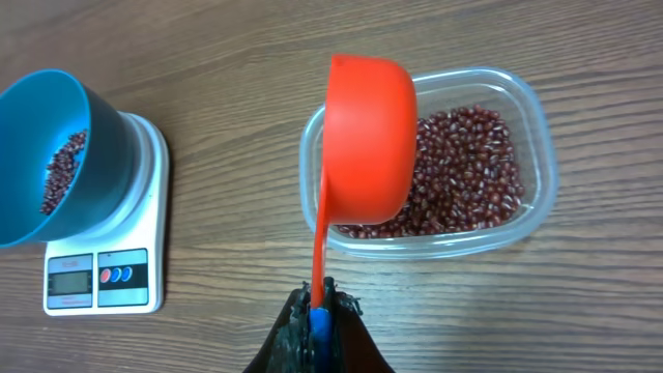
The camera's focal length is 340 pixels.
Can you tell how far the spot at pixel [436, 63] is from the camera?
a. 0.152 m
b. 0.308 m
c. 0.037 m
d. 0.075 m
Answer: b
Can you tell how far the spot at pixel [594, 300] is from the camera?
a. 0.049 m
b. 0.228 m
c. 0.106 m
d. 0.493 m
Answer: b
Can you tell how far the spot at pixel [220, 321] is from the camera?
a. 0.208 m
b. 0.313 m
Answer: b
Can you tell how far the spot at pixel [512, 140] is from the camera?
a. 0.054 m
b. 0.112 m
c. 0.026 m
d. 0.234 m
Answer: d
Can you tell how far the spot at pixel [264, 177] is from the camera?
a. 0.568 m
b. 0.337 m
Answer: b
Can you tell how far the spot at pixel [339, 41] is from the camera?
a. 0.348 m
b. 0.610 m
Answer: a
